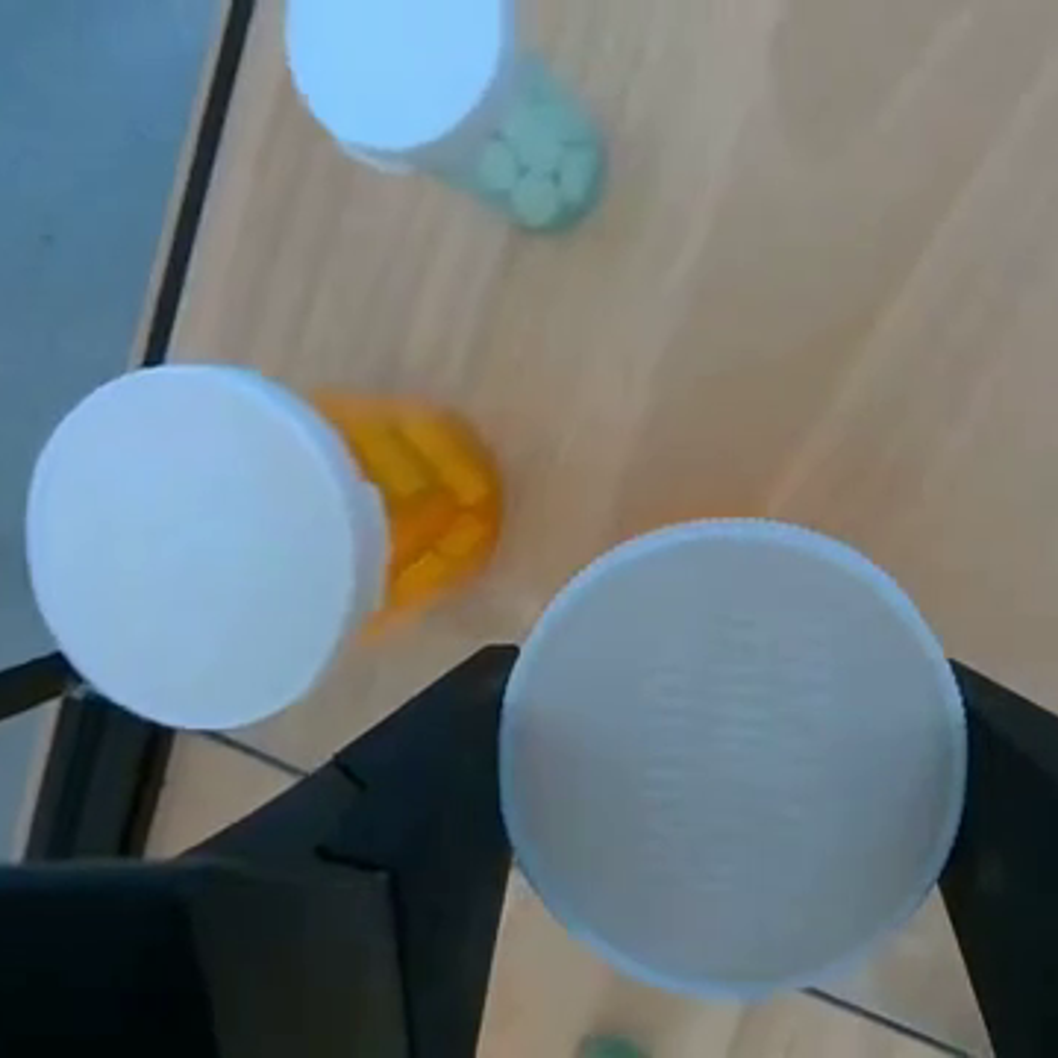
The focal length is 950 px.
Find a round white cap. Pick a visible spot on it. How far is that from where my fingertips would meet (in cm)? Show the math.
Where the fingertips would meet: pixel (734, 704), depth ~ 11.0 cm
Round white cap: pixel (398, 63), depth ~ 10.7 cm
Ahead = object depth - fingertip depth = 10.7 - 11.0 = -0.3 cm
Right of the fingertips ~ -3.8 cm
Down from the fingertips ~ -7.3 cm
Straight-line distance = sqrt(ahead**2 + right**2 + down**2) = sqrt((-0.3)**2 + (-3.8)**2 + (-7.3)**2) = 8.2 cm
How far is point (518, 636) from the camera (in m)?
0.180
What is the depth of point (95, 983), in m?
0.035
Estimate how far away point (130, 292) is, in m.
1.169
